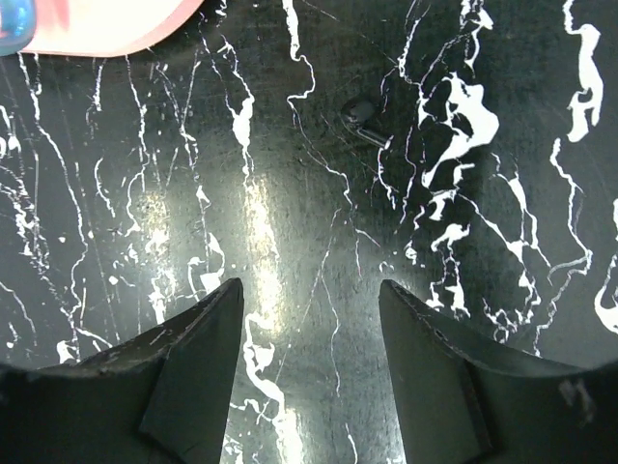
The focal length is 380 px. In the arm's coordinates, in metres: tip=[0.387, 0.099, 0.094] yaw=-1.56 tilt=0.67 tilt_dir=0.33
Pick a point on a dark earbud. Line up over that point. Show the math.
Dark earbud: at (359, 110)
Going straight down, the gripper lands at: (343, 235)
Offset right in the image ~ 0.009 m
Offset up in the image ~ 0.071 m
Image right, in the arm's axes = (cos(yaw), sin(yaw)) = (cos(-1.56), sin(-1.56)) = (0.011, -1.000)
Image up, in the arm's axes = (-sin(yaw), cos(yaw)) = (1.000, 0.011)
Move = offset right * image right + offset up * image up = 0.009 * (0.011, -1.000) + 0.071 * (1.000, 0.011) = (0.071, -0.008) m
Target = tip + move = (0.387, 0.099) + (0.071, -0.008) = (0.458, 0.091) m
Distance to move = sqrt(0.071**2 + (-0.008)**2) = 0.071 m
Already lined up (within 0.02 m)? 0.071 >= 0.02, so no
